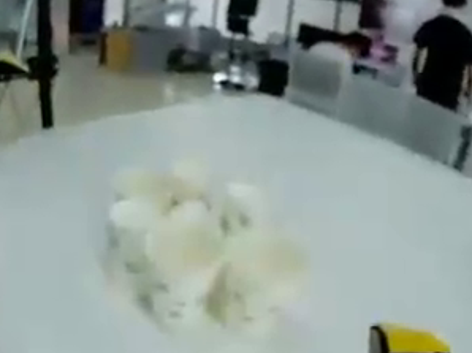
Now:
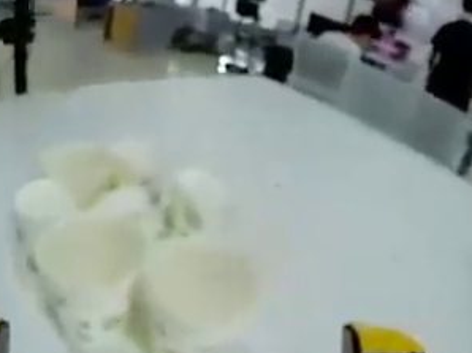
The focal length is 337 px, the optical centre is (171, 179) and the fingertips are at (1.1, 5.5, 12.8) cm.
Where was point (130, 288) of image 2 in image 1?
[218, 270]
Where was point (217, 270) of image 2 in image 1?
[277, 249]
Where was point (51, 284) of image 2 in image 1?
[158, 274]
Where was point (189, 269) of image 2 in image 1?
[258, 250]
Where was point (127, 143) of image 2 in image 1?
[179, 166]
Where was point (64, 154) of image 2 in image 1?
[134, 177]
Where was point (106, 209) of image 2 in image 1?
[181, 217]
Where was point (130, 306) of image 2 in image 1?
[215, 285]
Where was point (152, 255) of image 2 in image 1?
[229, 245]
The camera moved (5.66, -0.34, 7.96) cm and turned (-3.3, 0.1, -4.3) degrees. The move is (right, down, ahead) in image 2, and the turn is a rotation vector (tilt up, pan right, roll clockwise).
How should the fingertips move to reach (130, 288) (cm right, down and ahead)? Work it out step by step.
In image 1: (218, 270)
Lens distortion: small
Without the rotation = (218, 270) rotated by (3.3, -0.1, 4.3) degrees = (211, 253)
Shift in x = 211 - 130 = 81 px
Pixels from centre = 211 - 171 = 40 px
Depth = (focal length * move right - pixels from centre * move ahead) / shift = (337 * 5.66 - 40 * 7.96) / 81 = (1907.42 - 318.4) / 81 = 1589.02 / 81 = 19.6 cm
Right of the camera ~ -2.5 cm
Down from the camera ~ 6.6 cm
From the fingertips = (right, down, depth) - fingertips = (-2.5, 6.6, 19.6) - (1.1, 5.5, 12.8) = (-3.6, 1.1, 6.8) cm
Would closing now pinch that exact spot? no
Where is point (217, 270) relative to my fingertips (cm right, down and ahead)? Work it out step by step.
In image 1: (277, 249)
Lens distortion: too large to triangulate
Estimated depth ~ 20.1 cm
Right of the camera ~ 2.8 cm
Down from the camera ~ 5.6 cm
From the fingertips = (right, down, depth) - fingertips = (2.8, 5.6, 20.1) - (1.1, 5.5, 12.8) = (1.7, 0.1, 7.3) cm
Would closing now pinch that exact spot? no
